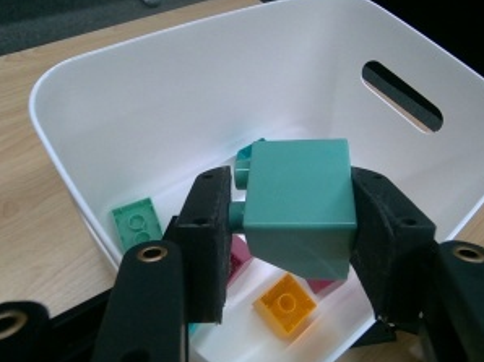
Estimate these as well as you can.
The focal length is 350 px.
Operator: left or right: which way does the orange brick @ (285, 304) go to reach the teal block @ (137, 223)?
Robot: left
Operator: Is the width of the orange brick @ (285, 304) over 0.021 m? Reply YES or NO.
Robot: YES
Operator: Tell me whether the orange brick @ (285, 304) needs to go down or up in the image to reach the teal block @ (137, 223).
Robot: up
